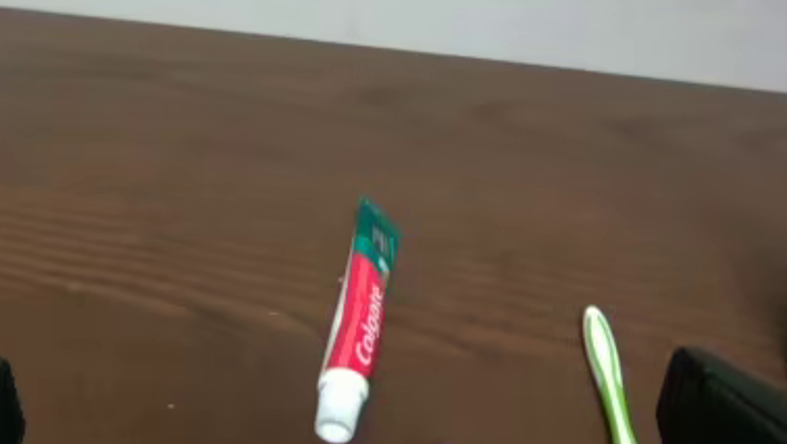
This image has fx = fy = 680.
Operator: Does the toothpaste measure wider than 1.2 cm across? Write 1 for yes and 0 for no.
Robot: 1
